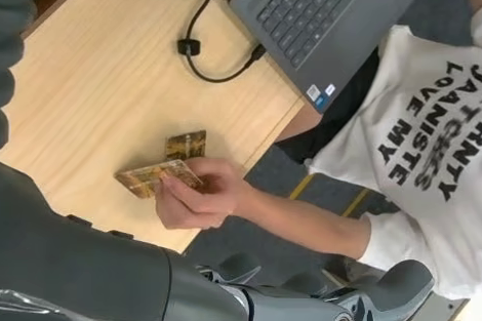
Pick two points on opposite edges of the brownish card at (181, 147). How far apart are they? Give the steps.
Actual size ≈ 4.8 cm
Opposite edges: (166, 150), (205, 143)
Size in the image = √((205 − 166)² + (150 − 143)²) = 40 px
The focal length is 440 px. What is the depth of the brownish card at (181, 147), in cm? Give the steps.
Distance = focal length × actual size / size in the image = 440 × 4.8 / 40 = 52.8 cm
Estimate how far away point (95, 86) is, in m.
0.426
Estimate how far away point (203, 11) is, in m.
0.462
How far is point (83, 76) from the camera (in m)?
0.413
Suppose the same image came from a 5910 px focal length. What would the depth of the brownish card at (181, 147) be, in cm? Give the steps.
Distance = focal length × actual size / size in the image = 5910 × 4.8 / 40 = 709.2 cm
